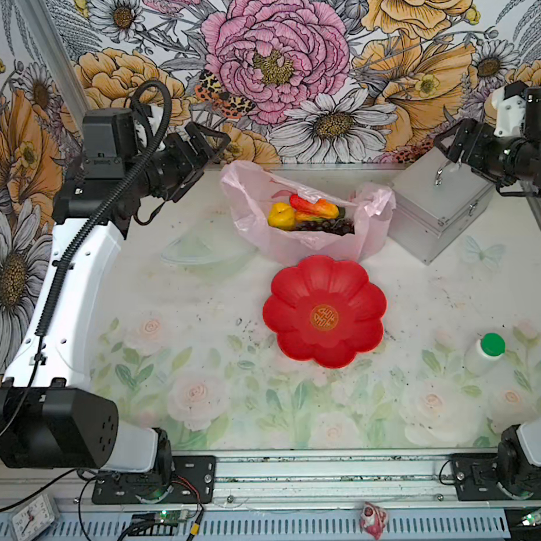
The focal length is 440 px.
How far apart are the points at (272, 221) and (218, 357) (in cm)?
32.6
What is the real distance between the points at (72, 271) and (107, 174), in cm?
14.3
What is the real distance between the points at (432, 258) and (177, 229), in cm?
62.9
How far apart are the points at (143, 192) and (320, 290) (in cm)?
51.0
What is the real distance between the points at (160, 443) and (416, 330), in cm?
54.0
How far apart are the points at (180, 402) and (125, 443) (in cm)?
28.8
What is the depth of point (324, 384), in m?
0.864
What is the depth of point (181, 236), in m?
1.107
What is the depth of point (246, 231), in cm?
81.9
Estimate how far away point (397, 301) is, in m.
0.976
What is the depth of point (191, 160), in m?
0.640
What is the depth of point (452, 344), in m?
0.920
